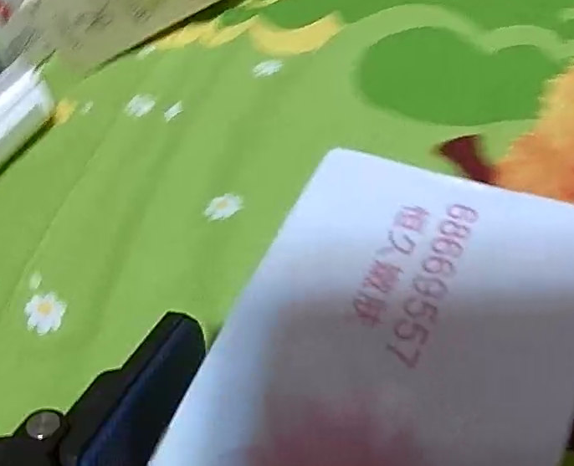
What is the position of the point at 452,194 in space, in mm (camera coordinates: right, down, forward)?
(36, -8, 107)

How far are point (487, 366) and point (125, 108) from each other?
180 mm

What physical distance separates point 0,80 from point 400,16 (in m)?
0.203

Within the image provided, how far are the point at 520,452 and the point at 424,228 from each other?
50mm

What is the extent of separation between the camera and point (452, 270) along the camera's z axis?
0.099 meters

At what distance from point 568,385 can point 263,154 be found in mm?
119

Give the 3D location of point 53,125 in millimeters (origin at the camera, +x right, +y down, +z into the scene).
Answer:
(-116, -47, 227)

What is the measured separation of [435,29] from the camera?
0.177m

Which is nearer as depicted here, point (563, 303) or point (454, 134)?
point (563, 303)

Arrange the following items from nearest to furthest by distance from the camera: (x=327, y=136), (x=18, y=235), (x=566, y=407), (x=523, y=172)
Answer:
(x=566, y=407)
(x=523, y=172)
(x=327, y=136)
(x=18, y=235)

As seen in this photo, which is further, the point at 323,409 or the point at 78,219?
the point at 78,219

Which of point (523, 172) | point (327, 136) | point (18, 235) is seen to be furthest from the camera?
point (18, 235)

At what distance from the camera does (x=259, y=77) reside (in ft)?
0.633

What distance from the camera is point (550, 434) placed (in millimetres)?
80

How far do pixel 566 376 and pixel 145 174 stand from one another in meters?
0.152

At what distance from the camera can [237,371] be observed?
0.335 ft

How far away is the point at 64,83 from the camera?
0.246m

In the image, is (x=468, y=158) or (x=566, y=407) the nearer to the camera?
(x=566, y=407)

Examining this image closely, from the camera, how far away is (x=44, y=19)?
0.211 m

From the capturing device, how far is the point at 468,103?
0.153 meters

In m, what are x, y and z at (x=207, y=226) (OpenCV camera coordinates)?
(-0.025, -0.002, 0.161)

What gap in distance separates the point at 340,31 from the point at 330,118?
4.9 centimetres

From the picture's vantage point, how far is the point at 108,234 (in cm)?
17.4
